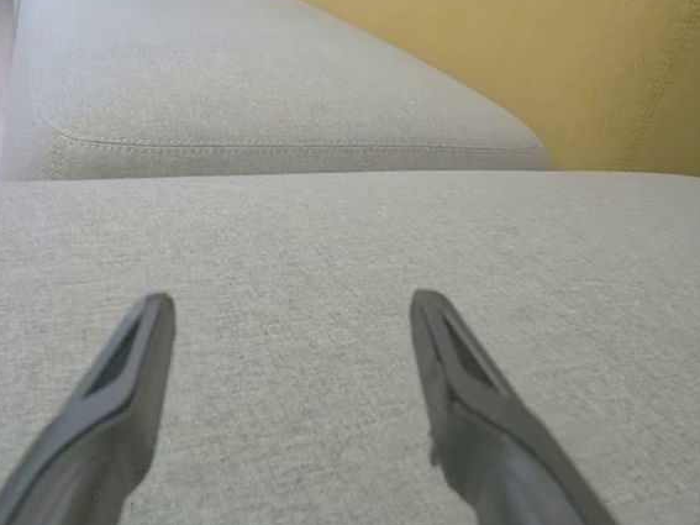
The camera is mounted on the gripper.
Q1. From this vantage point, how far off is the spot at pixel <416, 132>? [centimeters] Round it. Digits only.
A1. 59

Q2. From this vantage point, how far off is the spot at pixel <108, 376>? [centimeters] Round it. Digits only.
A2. 8

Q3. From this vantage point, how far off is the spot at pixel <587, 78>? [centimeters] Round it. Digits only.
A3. 69

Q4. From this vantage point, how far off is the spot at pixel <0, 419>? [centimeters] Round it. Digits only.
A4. 15

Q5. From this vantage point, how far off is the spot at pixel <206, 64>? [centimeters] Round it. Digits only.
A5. 58

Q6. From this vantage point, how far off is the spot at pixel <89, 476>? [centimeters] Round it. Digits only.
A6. 7

